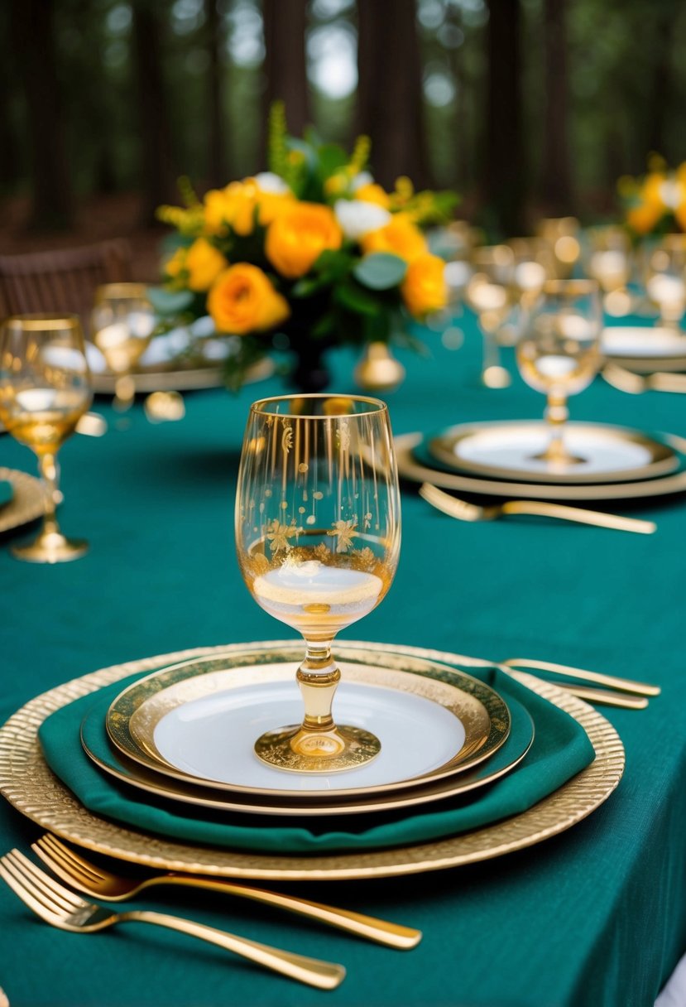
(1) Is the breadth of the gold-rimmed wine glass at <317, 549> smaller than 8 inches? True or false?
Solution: True
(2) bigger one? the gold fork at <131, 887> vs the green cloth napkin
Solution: Looks like the green cloth napkin.
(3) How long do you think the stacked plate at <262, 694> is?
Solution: Probably 9.0 inches.
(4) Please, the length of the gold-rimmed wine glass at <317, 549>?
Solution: Looks like 7.3 inches.
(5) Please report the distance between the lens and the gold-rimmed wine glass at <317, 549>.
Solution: Approximately 36.5 inches.
